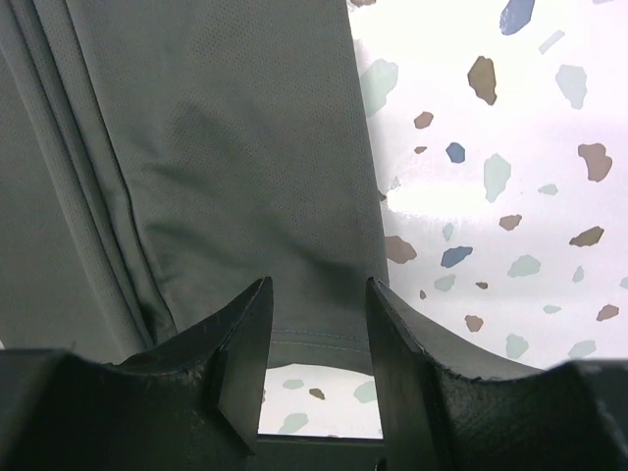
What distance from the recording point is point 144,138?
16.8cm

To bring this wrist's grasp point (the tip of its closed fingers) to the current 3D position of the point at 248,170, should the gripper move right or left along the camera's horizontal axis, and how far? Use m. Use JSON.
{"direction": "left", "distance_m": 0.031}

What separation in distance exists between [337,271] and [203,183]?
0.238 feet

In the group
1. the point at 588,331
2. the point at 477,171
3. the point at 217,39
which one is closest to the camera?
the point at 217,39

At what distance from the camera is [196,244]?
0.604ft

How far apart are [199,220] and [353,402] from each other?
0.13m

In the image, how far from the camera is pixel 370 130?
167 millimetres

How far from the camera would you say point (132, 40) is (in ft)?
0.51

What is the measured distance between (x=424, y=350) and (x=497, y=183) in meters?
0.12

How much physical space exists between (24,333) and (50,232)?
0.208ft

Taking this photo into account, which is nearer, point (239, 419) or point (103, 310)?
point (239, 419)

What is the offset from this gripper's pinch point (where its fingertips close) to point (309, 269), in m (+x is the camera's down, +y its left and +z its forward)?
(-0.005, 0.004, 0.034)

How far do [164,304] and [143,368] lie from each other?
0.14 meters

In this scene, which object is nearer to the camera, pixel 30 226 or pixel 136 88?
pixel 136 88

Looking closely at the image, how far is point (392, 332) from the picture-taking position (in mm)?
95

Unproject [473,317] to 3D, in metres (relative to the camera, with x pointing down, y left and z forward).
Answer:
(0.039, -0.077, 0.196)

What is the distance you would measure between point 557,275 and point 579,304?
0.070ft

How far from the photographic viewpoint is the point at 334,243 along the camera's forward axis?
0.17 meters

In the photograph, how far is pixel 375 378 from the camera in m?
0.12

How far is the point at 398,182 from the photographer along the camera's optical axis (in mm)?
174

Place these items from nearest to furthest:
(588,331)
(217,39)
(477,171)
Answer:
(217,39) < (477,171) < (588,331)

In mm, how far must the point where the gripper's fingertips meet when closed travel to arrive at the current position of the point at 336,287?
35

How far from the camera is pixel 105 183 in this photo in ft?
0.58

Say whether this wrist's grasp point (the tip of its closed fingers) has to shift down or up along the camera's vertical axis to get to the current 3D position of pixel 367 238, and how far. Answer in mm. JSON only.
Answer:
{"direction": "up", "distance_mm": 19}

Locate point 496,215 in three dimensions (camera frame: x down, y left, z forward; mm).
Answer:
(-12, -80, 178)

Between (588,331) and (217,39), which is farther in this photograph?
(588,331)

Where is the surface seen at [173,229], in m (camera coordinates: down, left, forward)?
(-0.006, 0.069, 0.179)
